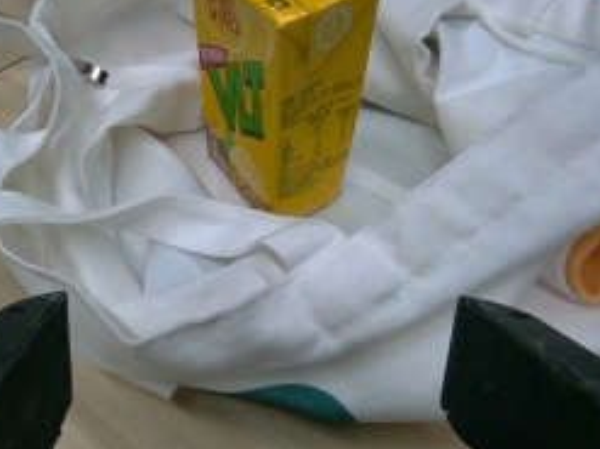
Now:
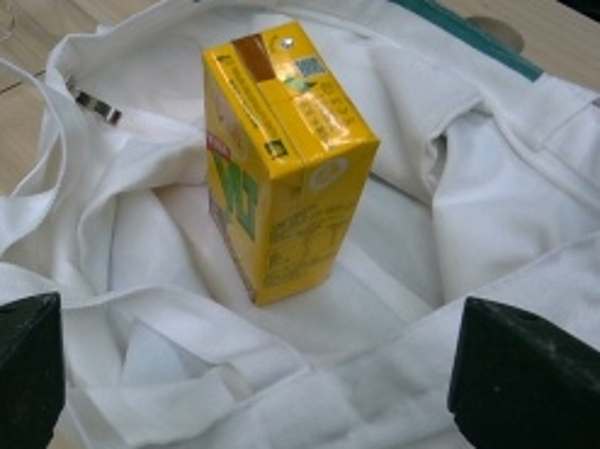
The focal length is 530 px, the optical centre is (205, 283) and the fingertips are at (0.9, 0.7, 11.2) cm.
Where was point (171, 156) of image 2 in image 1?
[165, 90]
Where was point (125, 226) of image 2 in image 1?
[125, 170]
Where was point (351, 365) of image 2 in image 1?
[389, 218]
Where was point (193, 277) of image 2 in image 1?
[204, 194]
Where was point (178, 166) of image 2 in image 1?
[173, 105]
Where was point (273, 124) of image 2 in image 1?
out of view
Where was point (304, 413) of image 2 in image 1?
[349, 278]
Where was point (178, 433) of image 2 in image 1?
[216, 308]
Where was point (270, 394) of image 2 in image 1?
[308, 267]
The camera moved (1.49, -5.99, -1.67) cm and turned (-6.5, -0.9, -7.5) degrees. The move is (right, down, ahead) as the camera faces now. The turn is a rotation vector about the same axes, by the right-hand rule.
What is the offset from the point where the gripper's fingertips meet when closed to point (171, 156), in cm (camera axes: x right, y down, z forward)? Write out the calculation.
Same point in image 1: (165, 90)
Lens distortion: small
Without the rotation = (165, 90) rotated by (6.5, 0.9, 7.5) degrees = (202, 16)
Disparity in y = 16 - 156 = -140 px
Pixels from centre = 16 - 283 = -267 px
Depth = (focal length × move down - pixels from centre × move ahead) / disparity = (530 × (-5.99) - (-267) × (-1.67)) / (-140) = (-3174.7 - 445.89) / (-140) = -3620.59 / (-140) = 25.9 cm
Right of the camera = (x - centre x) × depth / focal length = (171 - 205) × 25.9 / 530 = -1.7 cm
Down from the camera = (y - centre y) × depth / focal length = (156 - 283) × 25.9 / 530 = -6.2 cm
From the fingertips = (right, down, depth) - fingertips = (-1.7, -6.2, 25.9) - (0.9, 0.7, 11.2) = (-2.6, -6.9, 14.7) cm
Between the fingers? no
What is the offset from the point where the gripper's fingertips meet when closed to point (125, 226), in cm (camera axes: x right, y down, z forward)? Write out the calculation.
Same point in image 1: (125, 170)
Lens distortion: small
Without the rotation = (125, 170) rotated by (6.5, 0.9, 7.5) degrees = (151, 96)
Disparity in y = 96 - 226 = -130 px
Pixels from centre = 96 - 283 = -187 px
Depth = (focal length × move down - pixels from centre × move ahead) / disparity = (530 × (-5.99) - (-187) × (-1.67)) / (-130) = (-3174.7 - 312.29) / (-130) = -3486.99 / (-130) = 26.8 cm
Right of the camera = (x - centre x) × depth / focal length = (125 - 205) × 26.8 / 530 = -4.0 cm
Down from the camera = (y - centre y) × depth / focal length = (226 - 283) × 26.8 / 530 = -2.9 cm
From the fingertips = (right, down, depth) - fingertips = (-4.0, -2.9, 26.8) - (0.9, 0.7, 11.2) = (-4.9, -3.6, 15.6) cm
Between the fingers? no
